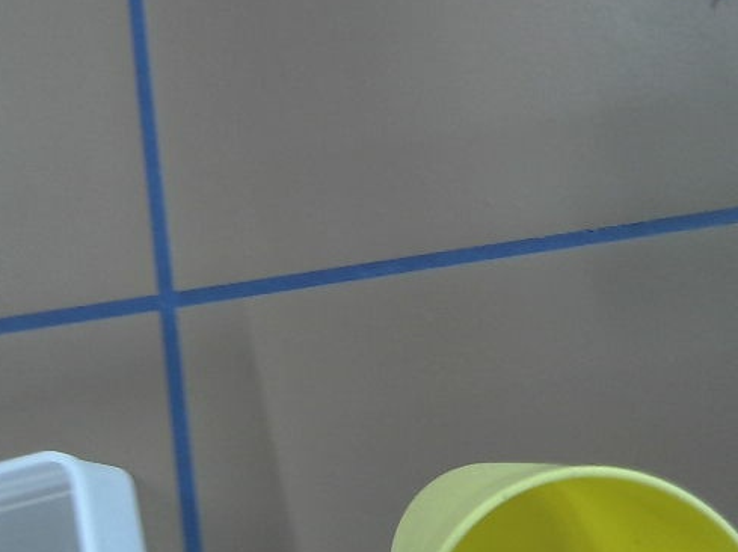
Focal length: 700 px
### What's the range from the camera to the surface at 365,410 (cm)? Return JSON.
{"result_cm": 41.4}

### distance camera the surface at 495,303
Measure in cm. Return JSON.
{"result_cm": 43.1}

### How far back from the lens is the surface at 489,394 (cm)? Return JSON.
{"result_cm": 41.9}

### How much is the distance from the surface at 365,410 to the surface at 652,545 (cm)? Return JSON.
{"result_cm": 22.3}

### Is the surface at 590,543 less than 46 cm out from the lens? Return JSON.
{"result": true}

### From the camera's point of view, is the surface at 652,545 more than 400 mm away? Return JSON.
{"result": false}

